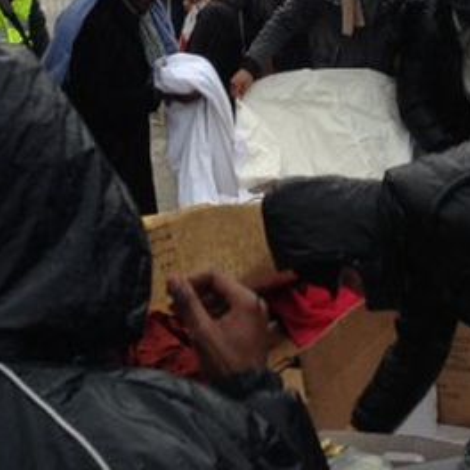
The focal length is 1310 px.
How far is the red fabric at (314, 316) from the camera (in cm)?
353.5
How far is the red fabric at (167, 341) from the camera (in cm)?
314.3
